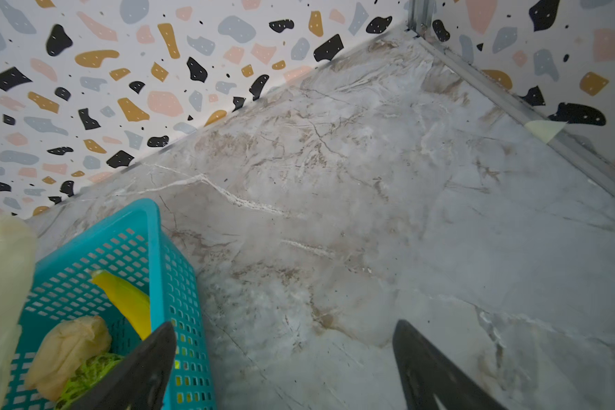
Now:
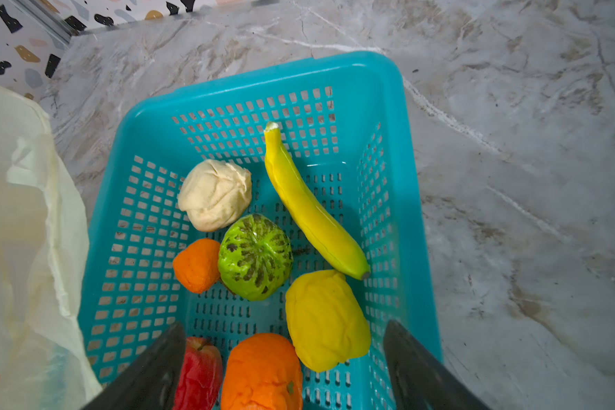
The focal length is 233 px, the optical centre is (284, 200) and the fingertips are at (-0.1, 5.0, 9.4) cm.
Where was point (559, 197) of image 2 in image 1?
[321, 227]
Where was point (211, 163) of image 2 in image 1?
[60, 326]
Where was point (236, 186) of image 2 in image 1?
[82, 337]
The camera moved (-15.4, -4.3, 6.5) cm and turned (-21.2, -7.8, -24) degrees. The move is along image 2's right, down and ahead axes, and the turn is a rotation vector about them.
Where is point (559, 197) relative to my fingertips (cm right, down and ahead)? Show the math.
In image 1: (321, 227)
Lens distortion: small
Corrected for the turn = (321, 227) rotated by (21.2, 7.8, 24) degrees = (358, 162)
Shift in x = 358 − 559 = -201 px
Pixels from centre = 358 − 284 = 74 px
Depth = (focal length × move right − pixels from centre × move ahead) ÷ shift = (233 × (-15.4) − 74 × 6.5) ÷ (-201) = (-3588.2 − 481) ÷ (-201) = -4069.2 ÷ (-201) = 20.2 cm
Right of the camera ≈ 24.0 cm
Down from the camera ≈ -0.3 cm
From the fingertips = (right, down, depth) − fingertips = (24.0, -0.3, 20.2) − (-0.1, 5.0, 9.4) = (24.1, -5.3, 10.8) cm
Would closing now pinch that exact spot? no
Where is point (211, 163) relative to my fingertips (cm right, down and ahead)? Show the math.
In image 1: (60, 326)
Lens distortion: small
Corrected for the turn = (60, 326) rotated by (21.2, 7.8, 24) degrees = (113, 147)
Shift in x = 113 − 211 = -98 px
Pixels from centre = 113 − 284 = -171 px
Depth = (focal length × move right − pixels from centre × move ahead) ÷ shift = (233 × (-15.4) − (-171) × 6.5) ÷ (-98) = (-3588.2 − (-1111.5)) ÷ (-98) = -2476.7 ÷ (-98) = 25.3 cm
Right of the camera ≈ -8.0 cm
Down from the camera ≈ -3.8 cm
From the fingertips = (right, down, depth) − fingertips = (-8.0, -3.8, 25.3) − (-0.1, 5.0, 9.4) = (-7.9, -8.8, 15.9) cm
Would closing now pinch that exact spot? no
